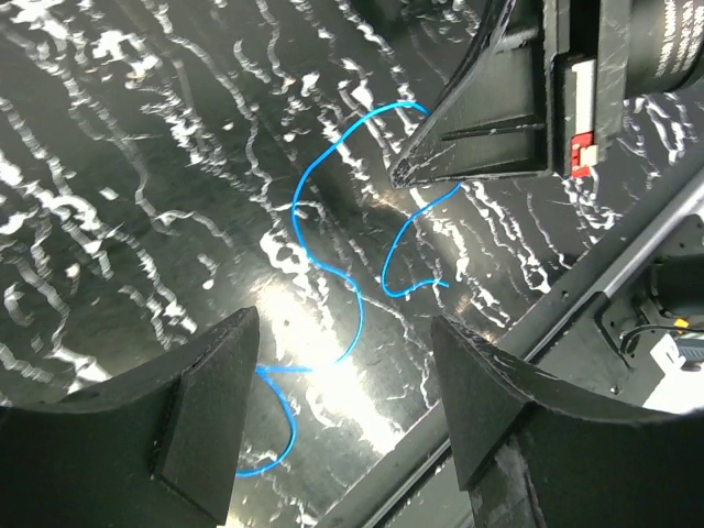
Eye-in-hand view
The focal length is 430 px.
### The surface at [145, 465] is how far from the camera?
It's 6.8 centimeters away.

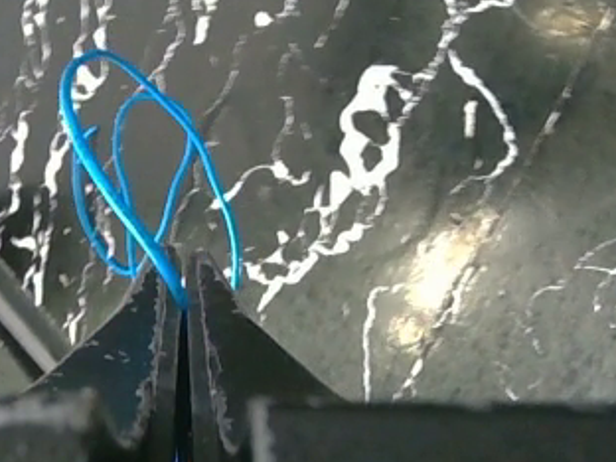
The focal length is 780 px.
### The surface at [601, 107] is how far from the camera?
It's 22.5 centimeters away.

